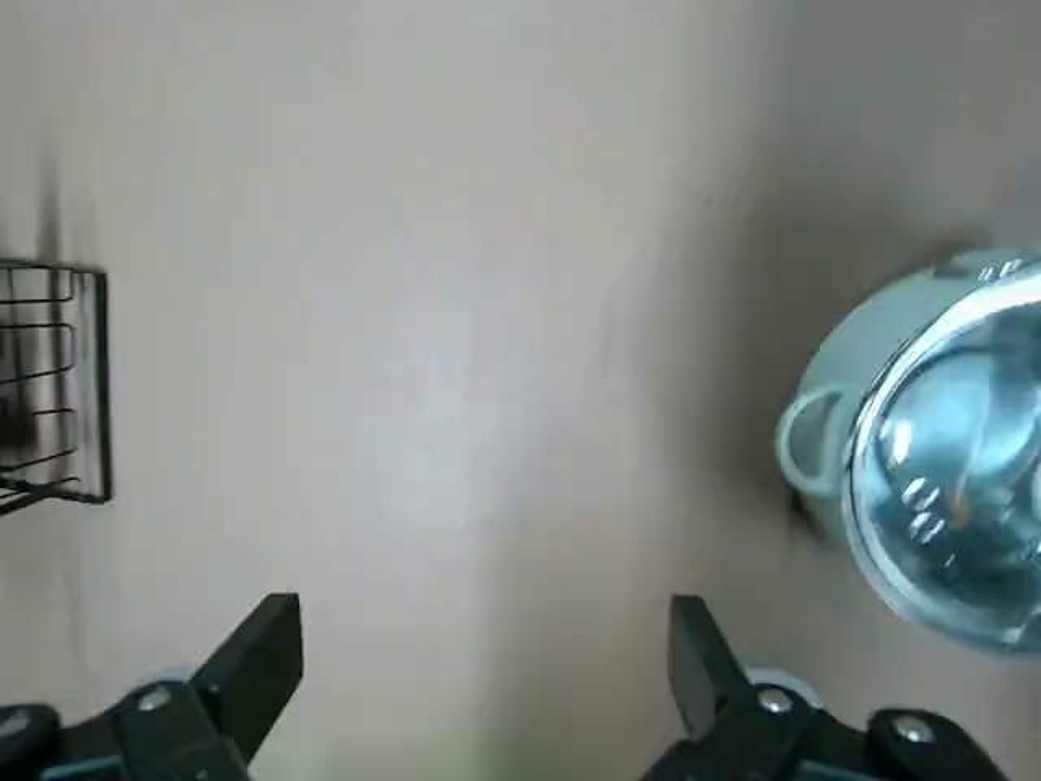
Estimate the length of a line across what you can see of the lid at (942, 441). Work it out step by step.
Physical size ≈ 19.4 cm
Edge pixels: (942, 314), (942, 628)
Apparent size = 628 - 314 = 314 px
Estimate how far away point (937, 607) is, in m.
0.393
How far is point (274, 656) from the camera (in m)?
0.125
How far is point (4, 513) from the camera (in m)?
0.609
